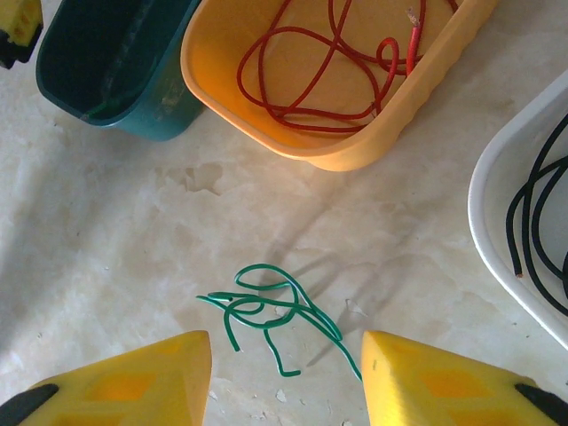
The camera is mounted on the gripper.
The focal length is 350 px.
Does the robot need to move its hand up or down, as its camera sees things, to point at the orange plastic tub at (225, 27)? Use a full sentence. Shift up, then it points at the orange plastic tub.
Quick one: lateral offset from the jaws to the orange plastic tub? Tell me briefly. Looks like 4.2 cm to the left.
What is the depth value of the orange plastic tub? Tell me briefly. I'd estimate 25.0 cm.
